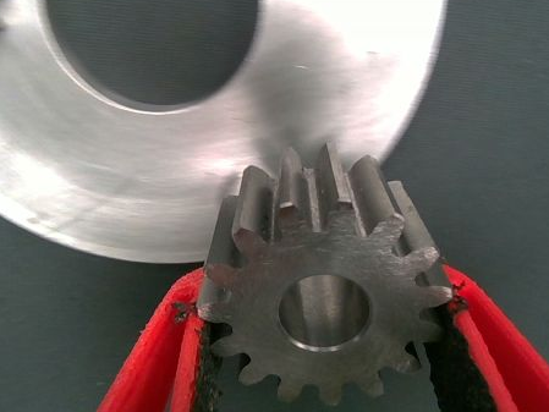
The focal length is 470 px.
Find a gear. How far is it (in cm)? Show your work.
Position in the image: (323, 318)
Edges: (293, 398), (363, 158)
Span in the image = √((363 − 293)² + (398 − 158)²) = 250 px
Real span ≈ 4.6 cm
Depth = focal length × real span ÷ span in the image = 470 × 4.6 ÷ 250 = 8.6 cm
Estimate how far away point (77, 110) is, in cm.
12.1
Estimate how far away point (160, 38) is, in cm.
12.1
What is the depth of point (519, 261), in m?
0.152
